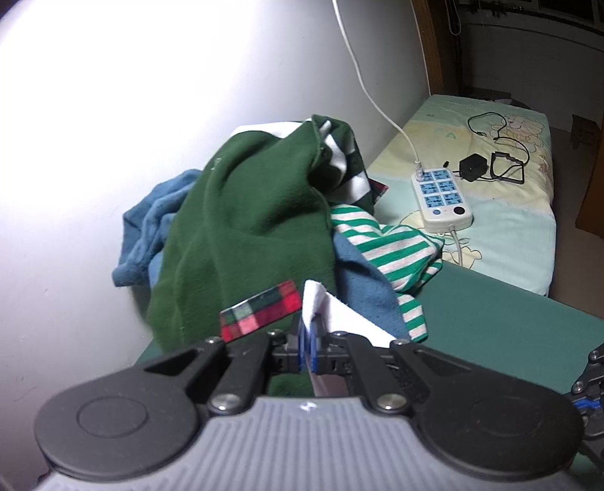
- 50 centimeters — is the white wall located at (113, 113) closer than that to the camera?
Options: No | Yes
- Yes
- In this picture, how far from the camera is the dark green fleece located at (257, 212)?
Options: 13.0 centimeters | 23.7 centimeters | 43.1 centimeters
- 23.7 centimeters
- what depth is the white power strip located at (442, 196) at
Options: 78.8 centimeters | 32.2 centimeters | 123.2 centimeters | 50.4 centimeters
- 50.4 centimeters
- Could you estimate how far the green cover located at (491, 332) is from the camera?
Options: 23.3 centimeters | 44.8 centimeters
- 23.3 centimeters
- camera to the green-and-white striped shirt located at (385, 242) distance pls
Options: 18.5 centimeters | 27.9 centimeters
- 27.9 centimeters
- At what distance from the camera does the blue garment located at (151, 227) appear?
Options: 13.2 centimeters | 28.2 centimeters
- 28.2 centimeters
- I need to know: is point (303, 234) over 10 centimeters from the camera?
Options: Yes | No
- Yes
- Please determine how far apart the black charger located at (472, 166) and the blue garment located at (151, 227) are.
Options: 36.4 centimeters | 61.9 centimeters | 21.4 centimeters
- 61.9 centimeters
